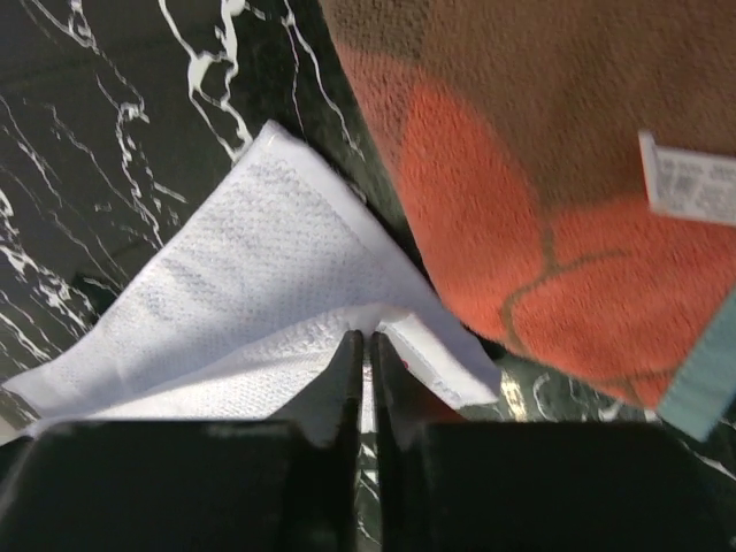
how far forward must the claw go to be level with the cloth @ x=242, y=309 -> Roughly 5.4 cm.
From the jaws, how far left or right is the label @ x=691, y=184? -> Right by 7.7 cm.
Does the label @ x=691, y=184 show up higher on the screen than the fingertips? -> Yes.
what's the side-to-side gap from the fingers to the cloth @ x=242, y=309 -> Left by 6.4 cm.
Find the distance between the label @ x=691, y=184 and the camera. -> Roughly 10.5 cm.
